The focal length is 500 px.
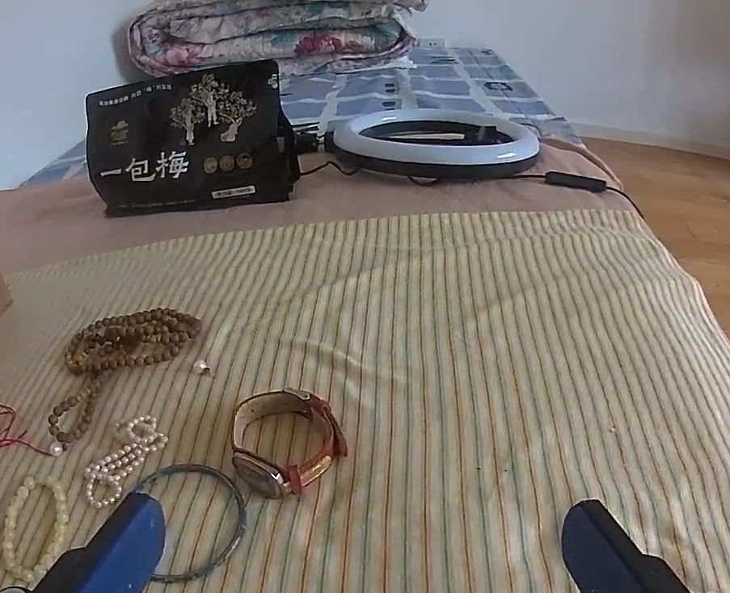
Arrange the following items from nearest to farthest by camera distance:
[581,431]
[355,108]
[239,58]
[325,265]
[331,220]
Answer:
[581,431] → [325,265] → [331,220] → [355,108] → [239,58]

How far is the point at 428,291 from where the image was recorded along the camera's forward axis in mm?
358

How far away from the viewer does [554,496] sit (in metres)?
0.22

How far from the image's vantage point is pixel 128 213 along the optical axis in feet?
1.75

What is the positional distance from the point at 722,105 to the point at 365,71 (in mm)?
1421

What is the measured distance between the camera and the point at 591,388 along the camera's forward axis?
27.4 cm

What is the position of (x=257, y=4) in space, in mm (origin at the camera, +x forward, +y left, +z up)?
(1050, 256, 725)

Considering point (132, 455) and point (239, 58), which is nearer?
point (132, 455)

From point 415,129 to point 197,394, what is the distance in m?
0.54

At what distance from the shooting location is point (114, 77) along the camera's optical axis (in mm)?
1096

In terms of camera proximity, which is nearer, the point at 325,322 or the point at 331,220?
the point at 325,322

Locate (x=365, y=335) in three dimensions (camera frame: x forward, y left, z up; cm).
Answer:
(32.3, -0.1, -2.5)

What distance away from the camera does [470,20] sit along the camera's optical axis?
1.45m

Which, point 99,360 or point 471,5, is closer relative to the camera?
point 99,360

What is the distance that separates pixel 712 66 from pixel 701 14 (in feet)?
0.69

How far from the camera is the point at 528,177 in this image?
1.726 feet

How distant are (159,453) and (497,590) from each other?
195 mm

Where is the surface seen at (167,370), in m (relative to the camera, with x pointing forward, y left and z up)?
(0.310, 0.131, -0.047)

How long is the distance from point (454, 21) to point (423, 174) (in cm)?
125.5

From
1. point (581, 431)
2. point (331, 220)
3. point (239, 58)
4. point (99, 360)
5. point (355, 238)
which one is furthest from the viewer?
point (239, 58)

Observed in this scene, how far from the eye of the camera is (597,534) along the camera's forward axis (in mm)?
85

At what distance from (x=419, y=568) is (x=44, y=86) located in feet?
3.68

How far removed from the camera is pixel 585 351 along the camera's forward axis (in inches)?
11.76
